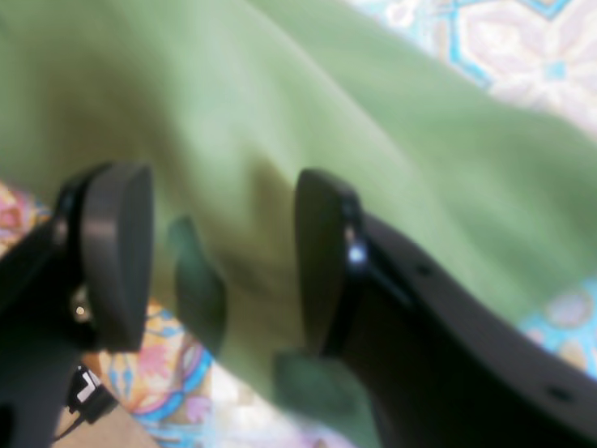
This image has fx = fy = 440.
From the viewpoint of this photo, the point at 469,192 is 17.2 cm away.
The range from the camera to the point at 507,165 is 17.3 cm.
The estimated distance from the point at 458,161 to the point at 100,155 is 13.7 cm.
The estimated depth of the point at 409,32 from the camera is 19.2 cm.
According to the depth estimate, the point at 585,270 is 18.3 cm from the camera.
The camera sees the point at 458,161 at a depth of 17.3 cm.
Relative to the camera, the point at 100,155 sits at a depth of 17.2 cm.
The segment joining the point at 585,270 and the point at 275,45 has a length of 14.1 cm.
